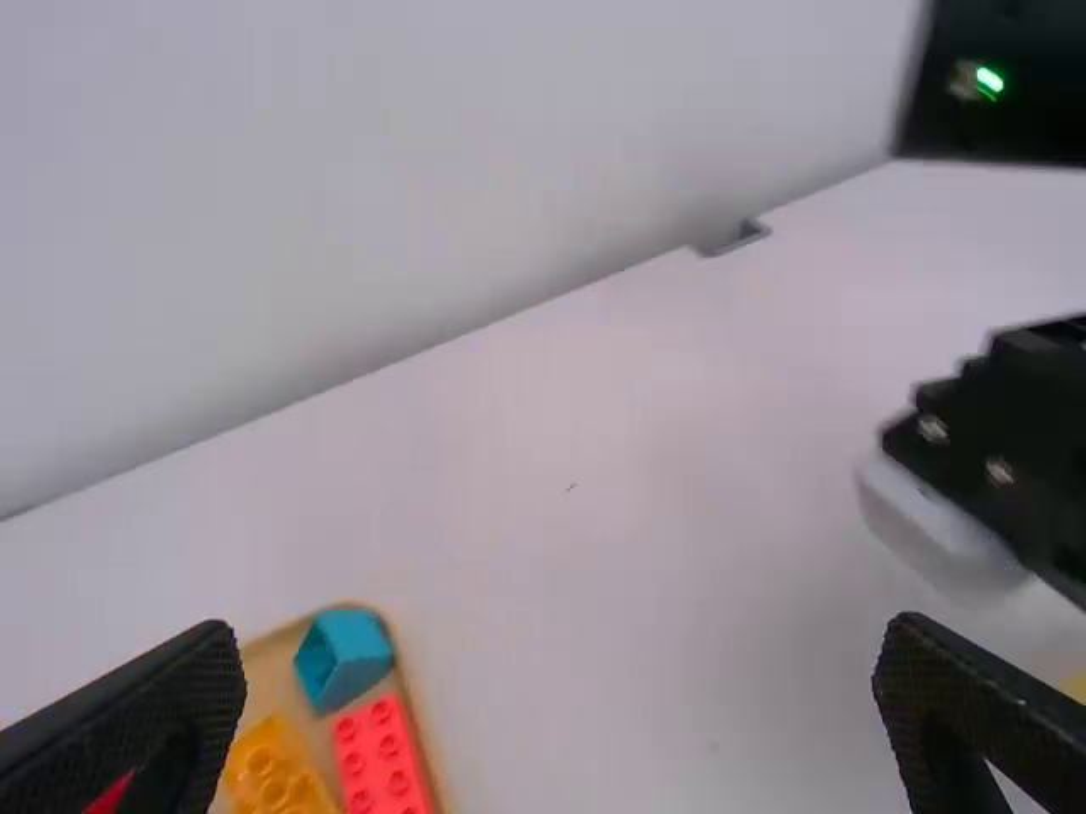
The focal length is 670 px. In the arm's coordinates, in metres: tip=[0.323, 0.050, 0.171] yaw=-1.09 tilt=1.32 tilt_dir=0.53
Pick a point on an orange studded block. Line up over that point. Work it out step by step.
Orange studded block: at (274, 769)
Going straight down, the gripper lands: below the image
Error right in the image: about -0.157 m
Error up in the image: about 0.062 m
Image right, in the arm's axes = (cos(yaw), sin(yaw)) = (cos(-1.09), sin(-1.09)) = (0.462, -0.887)
Image up, in the arm's axes = (-sin(yaw), cos(yaw)) = (0.887, 0.462)
Move = error right * image right + error up * image up = -0.157 * (0.462, -0.887) + 0.062 * (0.887, 0.462) = (-0.018, 0.168) m
New position = tip + move = (0.323, 0.050) + (-0.018, 0.168) = (0.305, 0.218) m
Distance to move = sqrt((-0.018)^2 + 0.168^2) = 0.169 m
Lined up before the move (within 0.02 m)? 0.169 >= 0.02, so no
